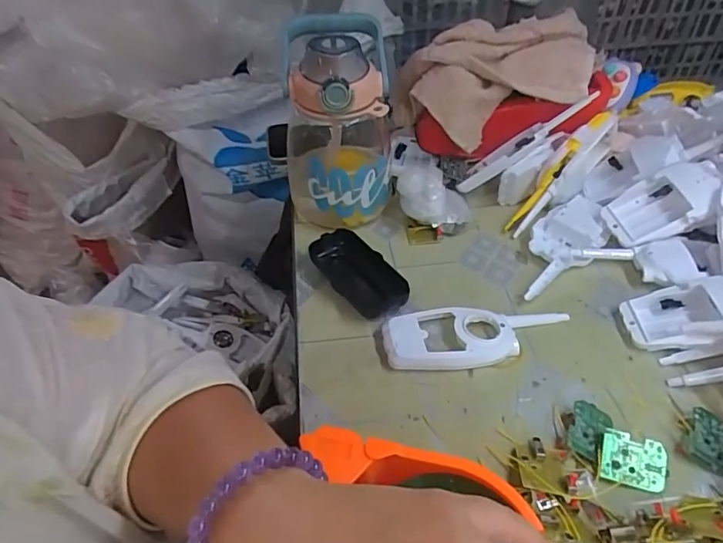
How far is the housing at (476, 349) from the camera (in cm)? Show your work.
Edges: (388, 320), (568, 319)
Actual size ≈ 15.4 cm
Size in the image = sqrt((568 - 388)^2 + (320 - 319)^2) = 180 px
Focal length ≈ 510 px
Distance = focal length * actual size / size in the image = 510 * 15.4 / 180 = 43.6 cm
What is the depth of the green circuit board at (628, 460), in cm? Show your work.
Edges: (598, 451), (667, 470)
Actual size ≈ 5.0 cm
Size in the image = sqrt((667 - 598)^2 + (470 - 451)^2) = 72 px
Distance = focal length * actual size / size in the image = 510 * 5.0 / 72 = 35.4 cm
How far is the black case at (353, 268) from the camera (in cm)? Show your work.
Edges: (321, 235), (396, 310)
Actual size ≈ 10.3 cm
Size in the image = sqrt((396 - 321)^2 + (310 - 235)^2) = 106 px
Distance = focal length * actual size / size in the image = 510 * 10.3 / 106 = 49.6 cm
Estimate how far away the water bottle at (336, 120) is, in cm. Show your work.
Edges: (333, 13), (336, 229)
Actual size ≈ 22.9 cm
Size in the image = sqrt((336 - 333)^2 + (229 - 13)^2) = 216 px
Distance = focal length * actual size / size in the image = 510 * 22.9 / 216 = 54.1 cm
